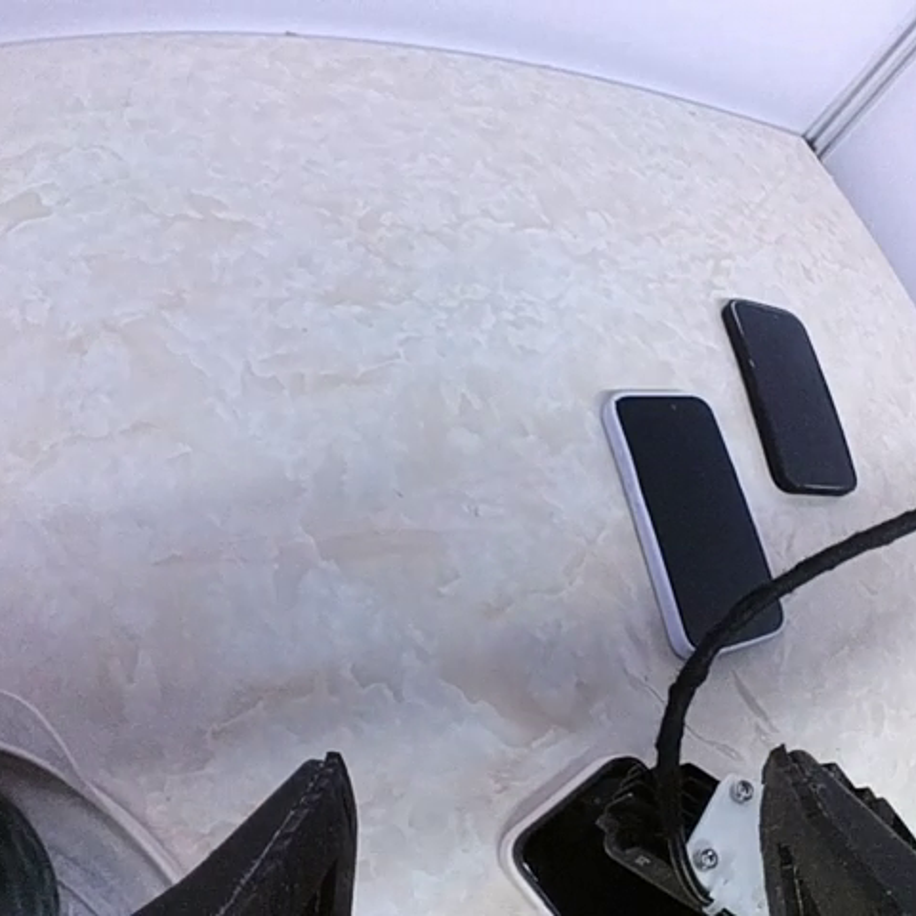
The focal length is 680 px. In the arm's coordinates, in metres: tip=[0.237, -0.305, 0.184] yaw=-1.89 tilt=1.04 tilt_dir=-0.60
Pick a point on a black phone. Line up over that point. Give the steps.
Black phone: at (560, 857)
Spot straight below the gripper: (365, 800)
Offset right in the picture ≈ 0.079 m
Offset up in the picture ≈ -0.023 m
Picture right, in the arm's axes = (cos(yaw), sin(yaw)) = (cos(-1.89), sin(-1.89)) = (-0.314, -0.949)
Picture up, in the arm's axes = (-sin(yaw), cos(yaw)) = (0.949, -0.314)
Move = offset right * picture right + offset up * picture up = 0.079 * (-0.314, -0.949) + (-0.023) * (0.949, -0.314) = (-0.047, -0.068) m
Target = tip + move = (0.237, -0.305) + (-0.047, -0.068) = (0.190, -0.373) m
Distance to move = sqrt((-0.047)^2 + (-0.068)^2) = 0.083 m
Lined up before the move (within 0.02 m)? 0.083 >= 0.02, so no
